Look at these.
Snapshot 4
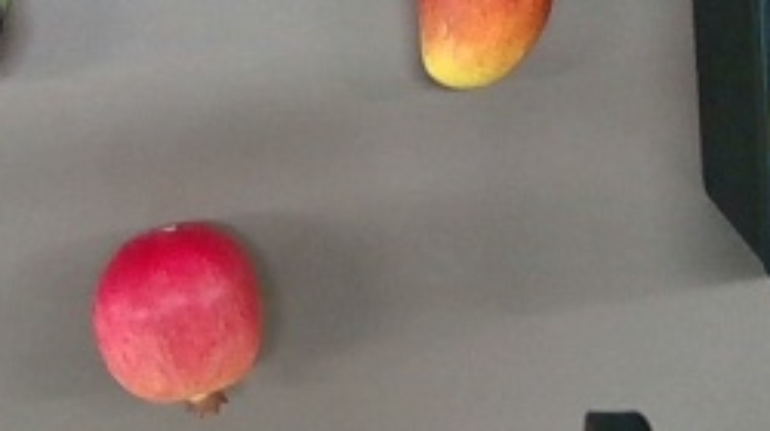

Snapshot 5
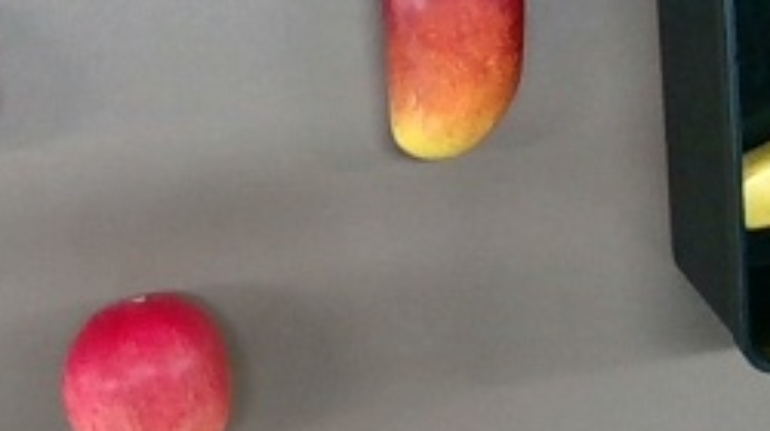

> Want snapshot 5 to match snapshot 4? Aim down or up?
Down.
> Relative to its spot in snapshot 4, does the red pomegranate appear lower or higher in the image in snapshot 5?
Lower.
